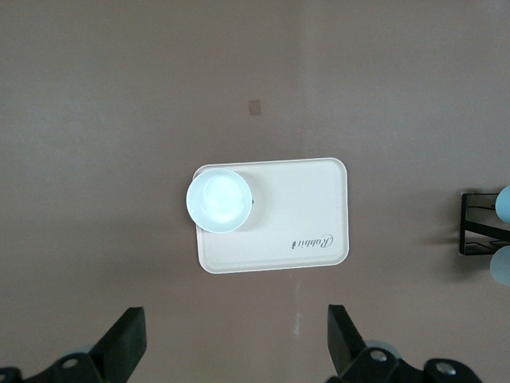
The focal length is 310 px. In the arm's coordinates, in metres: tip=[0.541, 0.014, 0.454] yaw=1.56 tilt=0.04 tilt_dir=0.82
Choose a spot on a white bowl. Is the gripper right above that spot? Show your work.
White bowl: at (218, 197)
Going straight down, the gripper lands at: (245, 201)
Offset right in the image ≈ -0.052 m
Offset up in the image ≈ 0.007 m
Image right, in the arm's axes = (cos(yaw), sin(yaw)) = (cos(1.56), sin(1.56)) = (0.011, 1.000)
Image up, in the arm's axes = (-sin(yaw), cos(yaw)) = (-1.000, 0.011)
Move = offset right × image right + offset up × image up = -0.052 × (0.011, 1.000) + 0.007 × (-1.000, 0.011) = (-0.008, -0.052) m
Target = tip + move = (0.541, 0.014) + (-0.008, -0.052) = (0.533, -0.038) m
Distance to move = √((-0.008)² + (-0.052)²) = 0.053 m
Lined up (within 0.02 m)? 0.053 ≥ 0.02, so no
